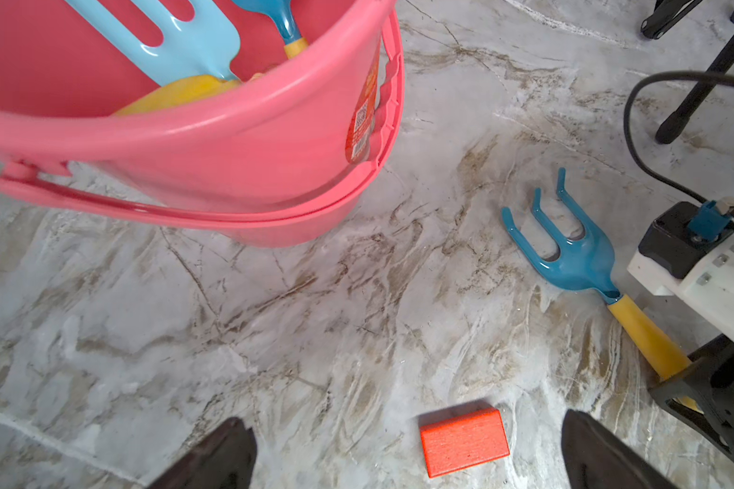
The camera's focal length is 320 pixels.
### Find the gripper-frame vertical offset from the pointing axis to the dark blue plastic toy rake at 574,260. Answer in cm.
4.3 centimeters down

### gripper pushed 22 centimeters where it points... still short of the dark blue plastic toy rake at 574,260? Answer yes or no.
no

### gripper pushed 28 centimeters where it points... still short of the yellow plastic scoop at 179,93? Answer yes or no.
no

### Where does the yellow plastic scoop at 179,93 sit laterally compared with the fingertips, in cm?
11.6 centimeters to the left

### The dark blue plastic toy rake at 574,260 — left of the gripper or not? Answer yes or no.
no

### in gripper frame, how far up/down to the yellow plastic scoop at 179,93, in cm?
8.2 centimeters up

